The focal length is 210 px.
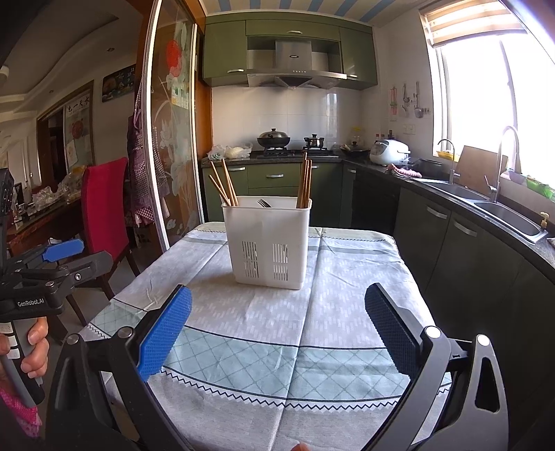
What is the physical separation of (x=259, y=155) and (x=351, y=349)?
74.09 inches

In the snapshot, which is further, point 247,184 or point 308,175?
point 247,184

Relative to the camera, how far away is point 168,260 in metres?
0.48

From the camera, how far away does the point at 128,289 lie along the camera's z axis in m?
0.36

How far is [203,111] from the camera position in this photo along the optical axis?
1.85 meters

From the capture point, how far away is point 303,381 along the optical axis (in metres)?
0.21

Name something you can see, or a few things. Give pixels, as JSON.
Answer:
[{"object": "fork", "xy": [263, 203]}]

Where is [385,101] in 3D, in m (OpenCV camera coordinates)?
(1.106, -1.279, 1.656)

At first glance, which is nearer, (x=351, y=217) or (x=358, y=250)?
(x=358, y=250)

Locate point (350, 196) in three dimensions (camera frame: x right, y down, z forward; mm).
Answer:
(637, -280, 1740)

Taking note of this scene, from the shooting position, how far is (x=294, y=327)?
299 millimetres

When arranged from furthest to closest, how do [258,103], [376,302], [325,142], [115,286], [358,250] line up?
[325,142]
[258,103]
[115,286]
[358,250]
[376,302]

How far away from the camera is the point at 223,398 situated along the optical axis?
0.19 metres

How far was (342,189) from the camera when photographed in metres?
1.89

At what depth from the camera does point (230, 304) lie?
0.35m

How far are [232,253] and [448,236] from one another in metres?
0.85

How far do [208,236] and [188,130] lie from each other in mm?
1247

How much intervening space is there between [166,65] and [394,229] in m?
1.67
